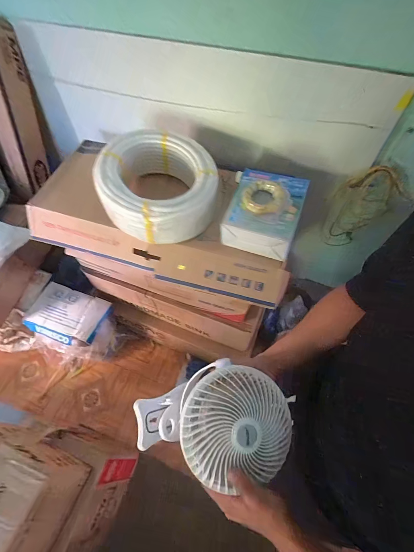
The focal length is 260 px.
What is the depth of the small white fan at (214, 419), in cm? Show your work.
Opposite edges: (136, 422), (293, 422)
Physical size ≈ 26.1 cm
Apparent size = 293 - 136 = 157 px
Distance = focal length × physical size / apparent size = 260 × 26.1 / 157 = 43.2 cm
